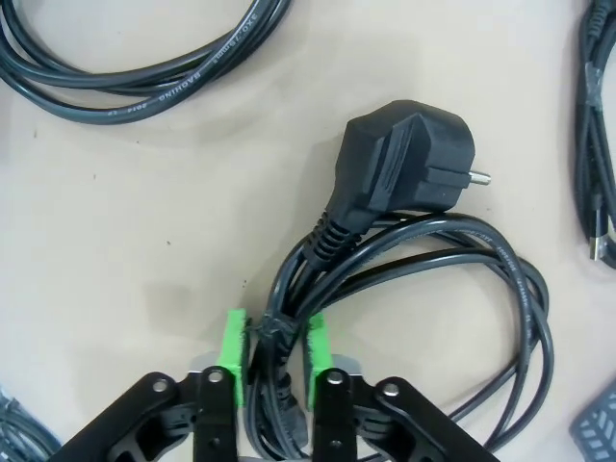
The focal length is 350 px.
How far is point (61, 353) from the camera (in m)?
0.168
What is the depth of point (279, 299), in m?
0.128
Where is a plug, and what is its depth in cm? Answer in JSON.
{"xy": [407, 153], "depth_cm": 10.0}
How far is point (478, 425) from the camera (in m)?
0.184
